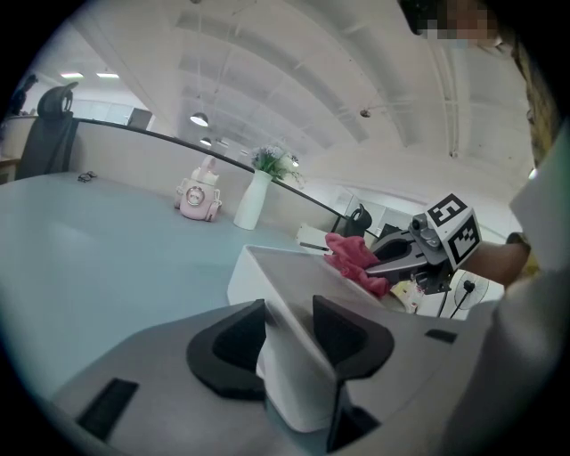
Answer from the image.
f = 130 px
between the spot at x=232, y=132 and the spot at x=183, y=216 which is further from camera Farther: the spot at x=232, y=132
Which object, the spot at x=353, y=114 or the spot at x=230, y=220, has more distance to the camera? The spot at x=353, y=114 is deeper.
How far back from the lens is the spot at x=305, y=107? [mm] Looks like 2849 mm.
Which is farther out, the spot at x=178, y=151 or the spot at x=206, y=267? The spot at x=178, y=151 is more distant.
